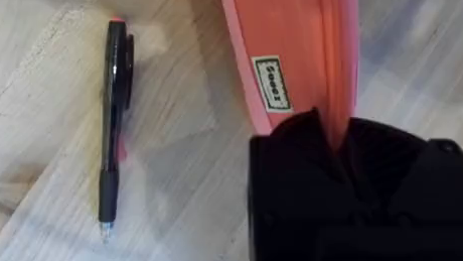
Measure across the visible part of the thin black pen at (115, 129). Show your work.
Actual size ≈ 13.5 cm
Opposite edges: (111, 228), (121, 20)
Apparent size = √((121 - 111)² + (228 - 20)²) = 208 px
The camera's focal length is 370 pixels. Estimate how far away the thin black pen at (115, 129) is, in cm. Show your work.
Depth = focal length × actual size / apparent size = 370 × 13.5 / 208 = 24.0 cm
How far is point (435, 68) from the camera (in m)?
0.305
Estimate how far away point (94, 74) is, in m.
0.229
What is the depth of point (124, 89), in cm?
22.9
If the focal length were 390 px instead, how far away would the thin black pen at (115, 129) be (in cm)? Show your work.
Depth = focal length × actual size / apparent size = 390 × 13.5 / 208 = 25.3 cm
